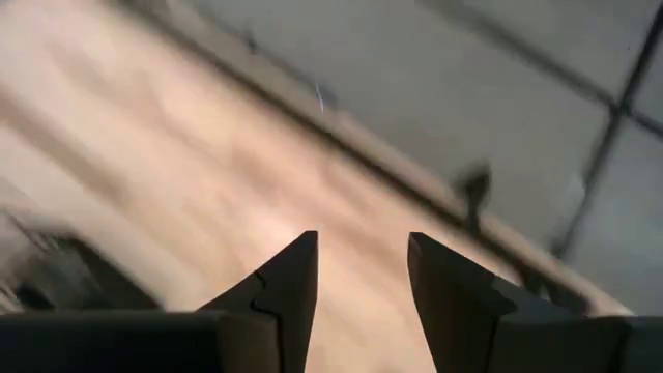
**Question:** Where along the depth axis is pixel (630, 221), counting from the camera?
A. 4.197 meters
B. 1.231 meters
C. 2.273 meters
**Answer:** B.

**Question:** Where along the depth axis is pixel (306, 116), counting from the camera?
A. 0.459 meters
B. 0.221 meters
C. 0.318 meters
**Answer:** A.

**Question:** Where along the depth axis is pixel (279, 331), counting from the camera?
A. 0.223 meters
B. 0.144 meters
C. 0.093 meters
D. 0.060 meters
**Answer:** D.

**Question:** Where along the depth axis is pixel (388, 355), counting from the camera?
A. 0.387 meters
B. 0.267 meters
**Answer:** A.

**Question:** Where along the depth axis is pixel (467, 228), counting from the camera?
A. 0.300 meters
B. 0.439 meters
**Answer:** B.

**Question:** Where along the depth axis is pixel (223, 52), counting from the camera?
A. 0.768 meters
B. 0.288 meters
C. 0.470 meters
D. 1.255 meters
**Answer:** C.

